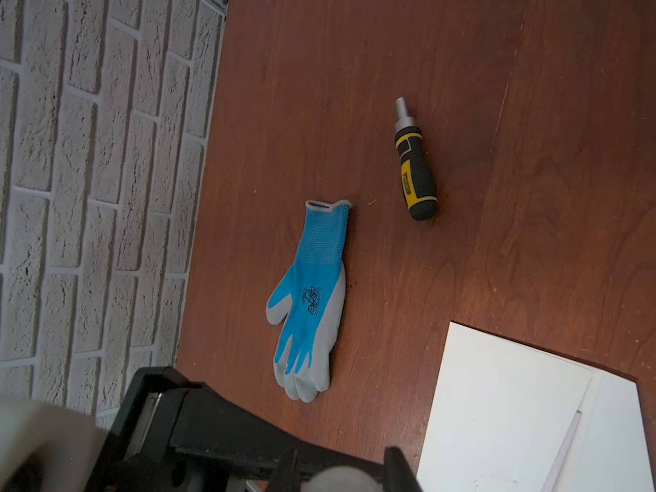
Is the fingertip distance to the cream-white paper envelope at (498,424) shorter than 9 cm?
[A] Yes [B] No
[B] No
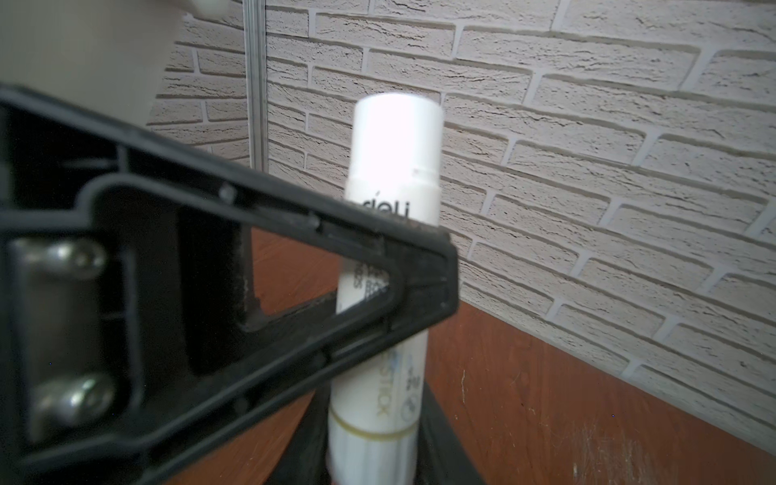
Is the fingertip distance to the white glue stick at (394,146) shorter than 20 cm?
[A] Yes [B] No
[A] Yes
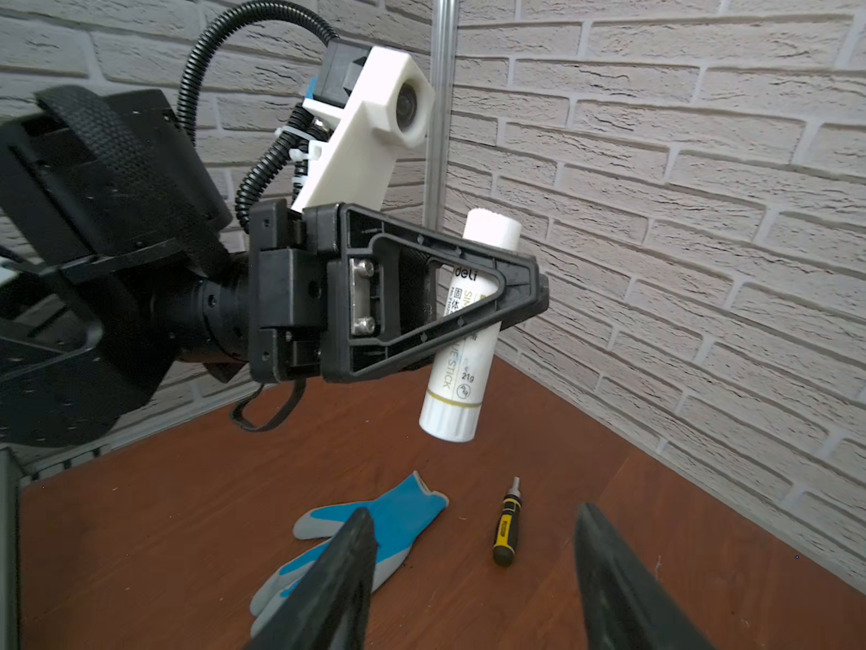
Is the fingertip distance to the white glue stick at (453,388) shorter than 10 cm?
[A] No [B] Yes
[B] Yes
